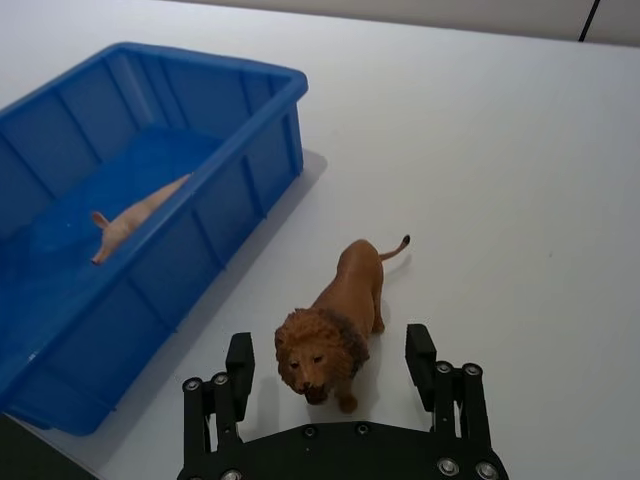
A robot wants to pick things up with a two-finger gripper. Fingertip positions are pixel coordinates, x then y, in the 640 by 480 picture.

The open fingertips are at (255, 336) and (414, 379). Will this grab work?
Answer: Yes

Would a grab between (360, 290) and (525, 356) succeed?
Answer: No

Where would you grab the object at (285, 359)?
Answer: [[285, 273], [424, 333]]

